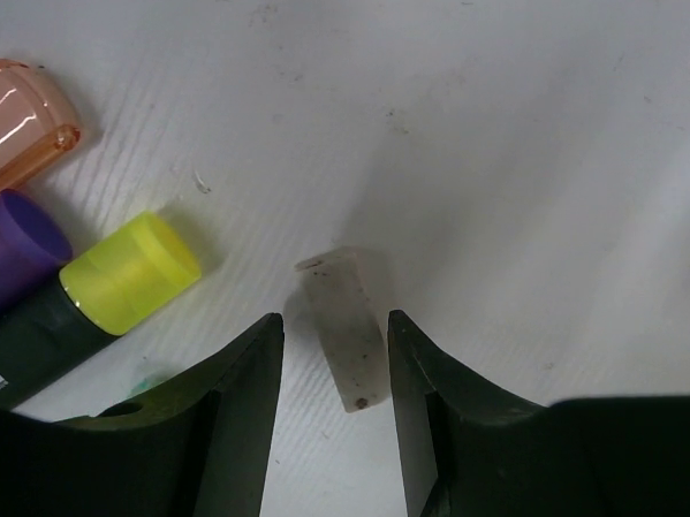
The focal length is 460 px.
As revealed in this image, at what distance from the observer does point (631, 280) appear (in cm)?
16.3

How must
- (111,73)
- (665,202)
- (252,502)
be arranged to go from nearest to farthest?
(252,502), (111,73), (665,202)

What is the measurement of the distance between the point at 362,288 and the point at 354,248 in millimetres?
14

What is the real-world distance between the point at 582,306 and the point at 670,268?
35 millimetres

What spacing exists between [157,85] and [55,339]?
82 millimetres

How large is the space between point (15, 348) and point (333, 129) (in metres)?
0.117

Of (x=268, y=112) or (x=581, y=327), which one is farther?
(x=581, y=327)

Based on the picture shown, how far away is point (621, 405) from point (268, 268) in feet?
0.416

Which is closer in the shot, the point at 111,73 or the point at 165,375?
the point at 111,73

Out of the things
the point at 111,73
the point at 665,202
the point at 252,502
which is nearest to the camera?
the point at 252,502

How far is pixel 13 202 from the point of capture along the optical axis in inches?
5.11

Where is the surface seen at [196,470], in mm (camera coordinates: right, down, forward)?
(-22, 31, 66)

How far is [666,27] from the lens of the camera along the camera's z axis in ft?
0.464

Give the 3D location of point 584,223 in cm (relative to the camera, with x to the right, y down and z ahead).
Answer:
(8.3, -1.2, 15.6)

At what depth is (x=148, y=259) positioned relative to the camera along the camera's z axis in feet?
0.442

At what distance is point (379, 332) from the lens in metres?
0.150

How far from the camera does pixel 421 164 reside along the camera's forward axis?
147mm

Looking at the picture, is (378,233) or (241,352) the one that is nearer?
(241,352)

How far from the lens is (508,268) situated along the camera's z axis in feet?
0.519

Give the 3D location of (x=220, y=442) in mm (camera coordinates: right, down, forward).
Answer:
(-21, 31, 77)

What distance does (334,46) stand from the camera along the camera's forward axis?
0.136 m

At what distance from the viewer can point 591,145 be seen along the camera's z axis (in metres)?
0.149
